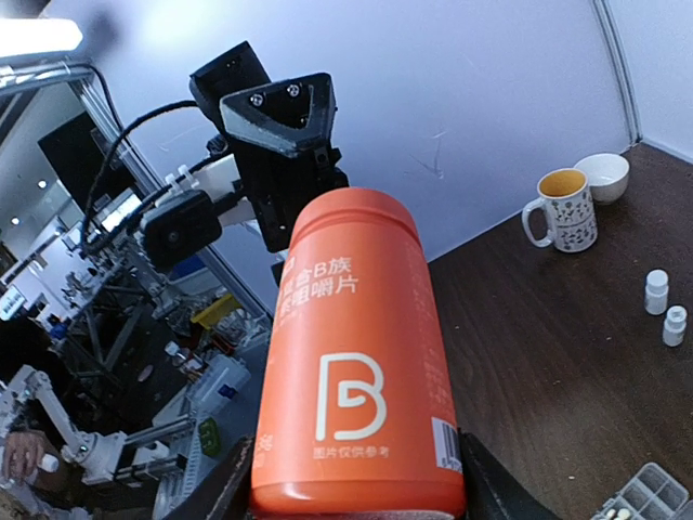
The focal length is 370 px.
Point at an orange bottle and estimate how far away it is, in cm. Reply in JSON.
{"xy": [357, 430], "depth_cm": 6.8}
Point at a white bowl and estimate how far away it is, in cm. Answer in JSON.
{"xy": [607, 170], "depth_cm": 57.5}
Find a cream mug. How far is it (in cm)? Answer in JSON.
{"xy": [564, 199], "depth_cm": 48.9}
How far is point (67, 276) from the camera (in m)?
3.139
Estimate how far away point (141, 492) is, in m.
0.641
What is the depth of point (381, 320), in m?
0.089
